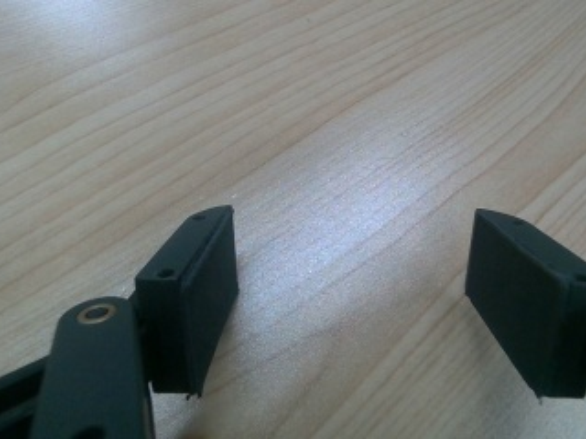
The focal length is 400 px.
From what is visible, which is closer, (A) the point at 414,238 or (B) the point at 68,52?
(A) the point at 414,238

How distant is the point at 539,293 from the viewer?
2.61 inches

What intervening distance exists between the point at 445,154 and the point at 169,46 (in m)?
0.111

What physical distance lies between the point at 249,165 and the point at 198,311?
65 mm

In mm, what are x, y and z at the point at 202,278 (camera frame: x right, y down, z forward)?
(-16, 11, 71)

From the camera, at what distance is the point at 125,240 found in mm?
112

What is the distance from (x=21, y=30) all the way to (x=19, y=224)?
0.295ft

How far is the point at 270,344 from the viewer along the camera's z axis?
9.8 centimetres

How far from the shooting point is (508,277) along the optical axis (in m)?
0.075

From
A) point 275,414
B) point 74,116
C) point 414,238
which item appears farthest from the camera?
point 74,116

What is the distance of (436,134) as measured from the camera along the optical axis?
0.445ft

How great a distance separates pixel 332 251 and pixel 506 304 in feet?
0.157

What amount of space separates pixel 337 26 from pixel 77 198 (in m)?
0.120

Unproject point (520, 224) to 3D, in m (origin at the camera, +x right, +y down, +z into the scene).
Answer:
(0.048, 0.001, 0.080)

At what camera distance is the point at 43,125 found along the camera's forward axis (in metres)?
0.132

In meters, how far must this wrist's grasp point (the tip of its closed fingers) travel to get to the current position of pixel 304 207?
0.018

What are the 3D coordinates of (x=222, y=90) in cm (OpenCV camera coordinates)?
(-2.5, -4.6, 14.3)

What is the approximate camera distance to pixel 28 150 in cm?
12.7

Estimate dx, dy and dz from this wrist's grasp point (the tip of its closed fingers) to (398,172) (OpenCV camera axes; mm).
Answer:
(17, -22, 15)

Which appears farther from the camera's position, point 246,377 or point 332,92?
point 332,92

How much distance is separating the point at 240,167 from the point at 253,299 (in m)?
0.043

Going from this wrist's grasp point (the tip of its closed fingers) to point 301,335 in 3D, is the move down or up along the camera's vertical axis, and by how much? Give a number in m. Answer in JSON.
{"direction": "down", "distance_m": 0.023}

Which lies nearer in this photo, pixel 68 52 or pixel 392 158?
pixel 392 158

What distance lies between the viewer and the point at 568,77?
6.07 inches

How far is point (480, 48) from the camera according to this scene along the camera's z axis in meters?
0.161

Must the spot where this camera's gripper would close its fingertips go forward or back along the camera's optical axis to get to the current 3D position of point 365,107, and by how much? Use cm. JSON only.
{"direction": "forward", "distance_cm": 3.0}

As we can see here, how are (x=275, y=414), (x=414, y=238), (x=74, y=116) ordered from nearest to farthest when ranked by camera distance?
(x=275, y=414) < (x=414, y=238) < (x=74, y=116)
